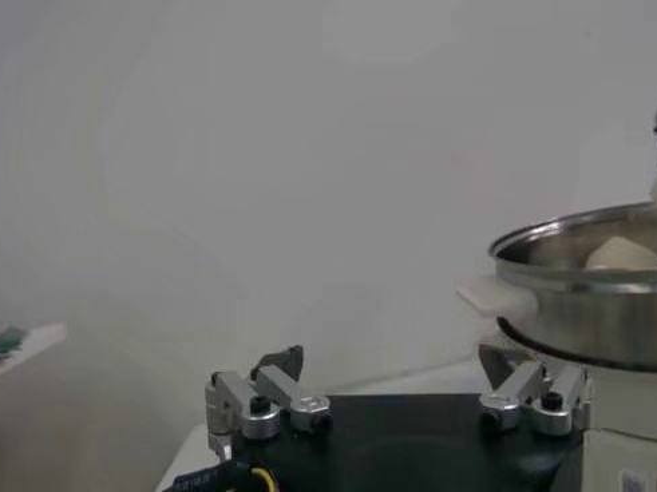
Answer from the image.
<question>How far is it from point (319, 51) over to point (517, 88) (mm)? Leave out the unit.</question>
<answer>298</answer>
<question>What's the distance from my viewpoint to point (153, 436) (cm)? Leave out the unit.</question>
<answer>72</answer>
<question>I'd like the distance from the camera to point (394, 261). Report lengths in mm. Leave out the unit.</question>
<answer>675</answer>
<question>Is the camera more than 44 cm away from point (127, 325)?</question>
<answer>yes</answer>
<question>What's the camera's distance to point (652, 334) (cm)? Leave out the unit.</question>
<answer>27</answer>
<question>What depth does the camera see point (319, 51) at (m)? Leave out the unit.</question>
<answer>0.63</answer>
